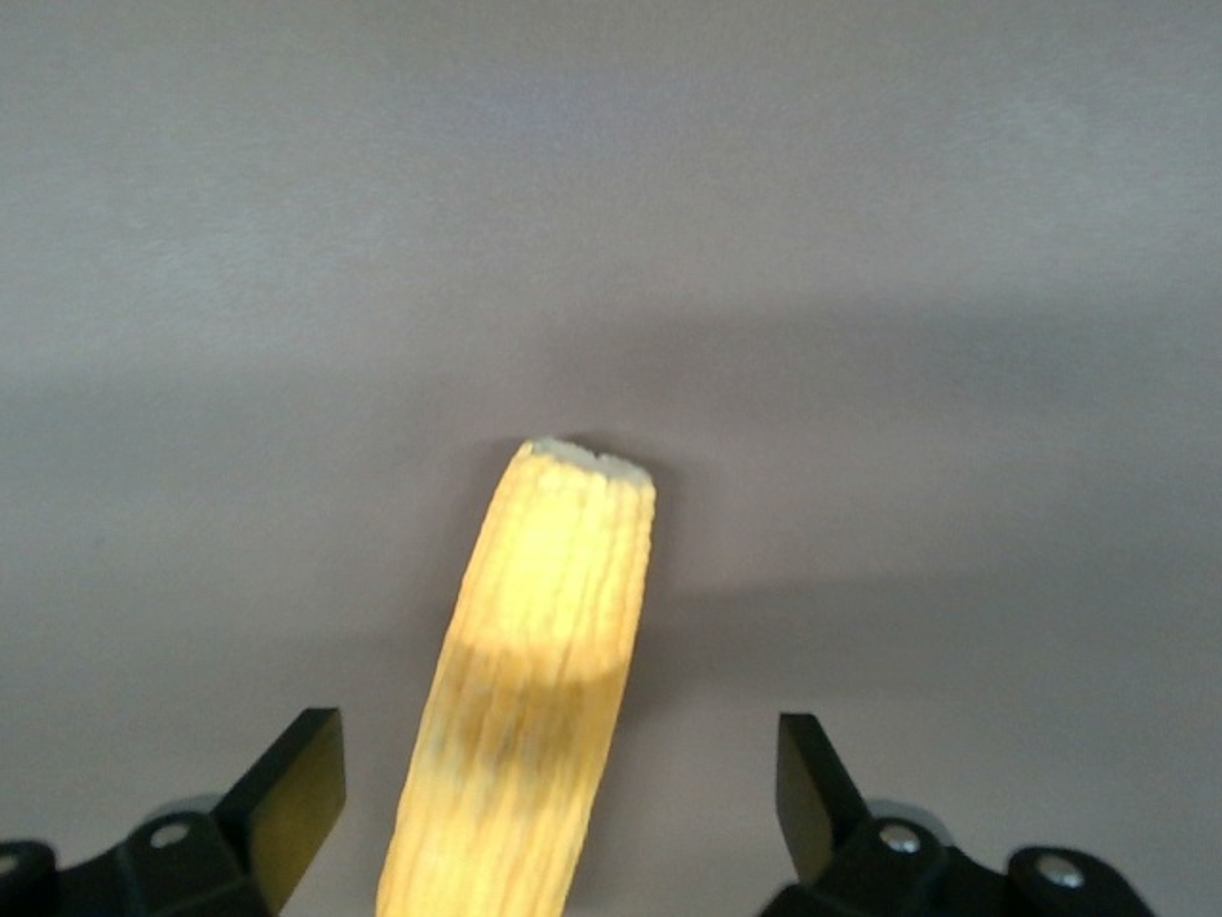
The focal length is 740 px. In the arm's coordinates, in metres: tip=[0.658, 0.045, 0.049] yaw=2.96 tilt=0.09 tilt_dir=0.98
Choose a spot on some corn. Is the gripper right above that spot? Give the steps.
Corn: pixel (545, 652)
Where the gripper would land: (571, 703)
Offset right in the image ≈ -0.006 m
Offset up in the image ≈ 0.013 m
Image right, in the arm's axes = (cos(yaw), sin(yaw)) = (cos(2.96), sin(2.96)) = (-0.984, 0.181)
Image up, in the arm's axes = (-sin(yaw), cos(yaw)) = (-0.181, -0.984)
Move = offset right × image right + offset up × image up = -0.006 × (-0.984, 0.181) + 0.013 × (-0.181, -0.984) = (0.004, -0.014) m
New position = tip + move = (0.658, 0.045) + (0.004, -0.014) = (0.662, 0.031) m
Length of the move = √(0.004² + (-0.014)²) = 0.015 m
Lined up (within 0.02 m)? 0.015 < 0.02, so yes
